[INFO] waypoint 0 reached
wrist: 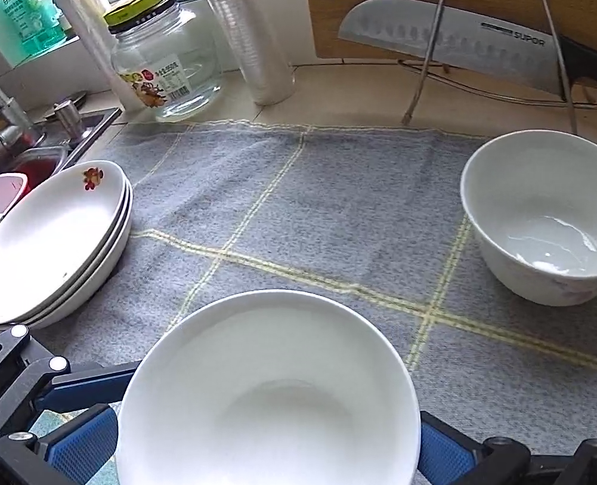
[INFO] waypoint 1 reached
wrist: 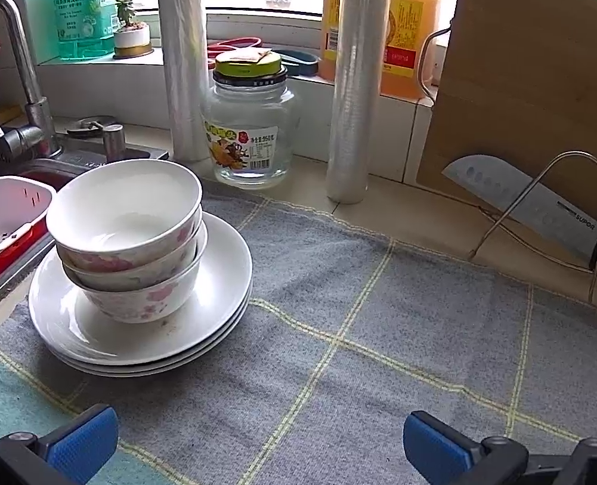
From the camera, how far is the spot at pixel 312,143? 0.574 metres
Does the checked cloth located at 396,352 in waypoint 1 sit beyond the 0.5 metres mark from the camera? nope
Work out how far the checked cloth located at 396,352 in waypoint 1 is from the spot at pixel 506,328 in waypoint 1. 0.114 metres
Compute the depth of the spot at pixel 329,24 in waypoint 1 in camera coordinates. 0.488 metres
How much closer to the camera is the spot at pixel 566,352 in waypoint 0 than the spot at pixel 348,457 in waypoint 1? 0.068 metres
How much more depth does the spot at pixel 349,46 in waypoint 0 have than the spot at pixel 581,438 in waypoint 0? 0.178 metres
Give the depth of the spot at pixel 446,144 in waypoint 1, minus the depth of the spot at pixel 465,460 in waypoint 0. 0.332 metres
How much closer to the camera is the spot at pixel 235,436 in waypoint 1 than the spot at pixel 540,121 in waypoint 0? 0.042 metres
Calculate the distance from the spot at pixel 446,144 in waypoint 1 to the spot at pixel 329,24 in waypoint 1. 0.206 metres
